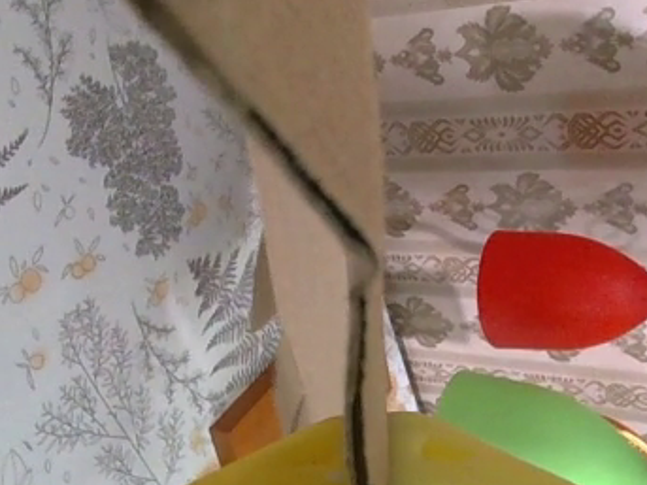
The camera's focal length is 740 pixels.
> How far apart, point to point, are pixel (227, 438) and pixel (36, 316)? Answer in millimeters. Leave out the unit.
172
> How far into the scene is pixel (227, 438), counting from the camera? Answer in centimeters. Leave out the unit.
51.1
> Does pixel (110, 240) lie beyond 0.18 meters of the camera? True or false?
True
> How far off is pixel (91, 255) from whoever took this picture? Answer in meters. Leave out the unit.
0.423
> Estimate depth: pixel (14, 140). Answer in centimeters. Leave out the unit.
37.6
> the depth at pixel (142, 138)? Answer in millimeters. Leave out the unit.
449
